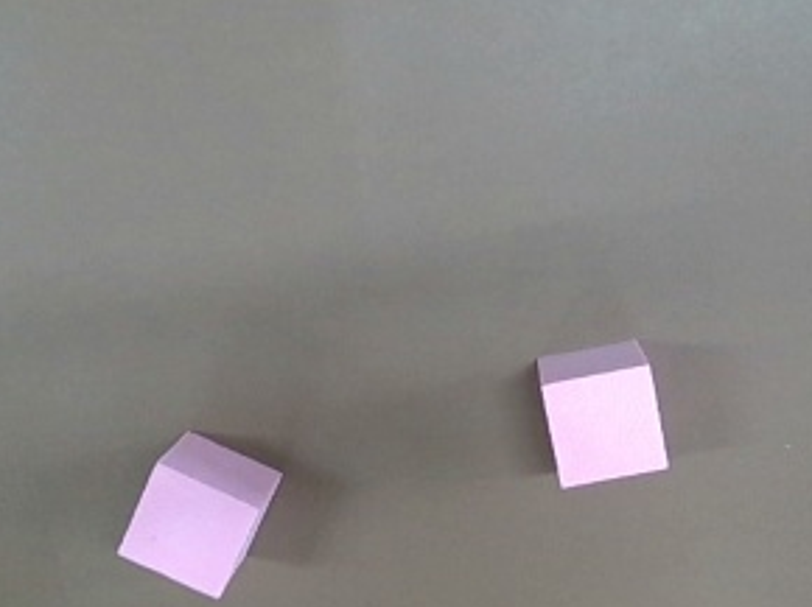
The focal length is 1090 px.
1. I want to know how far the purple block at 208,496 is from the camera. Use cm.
60 centimeters.
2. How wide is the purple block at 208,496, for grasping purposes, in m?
0.06 meters.
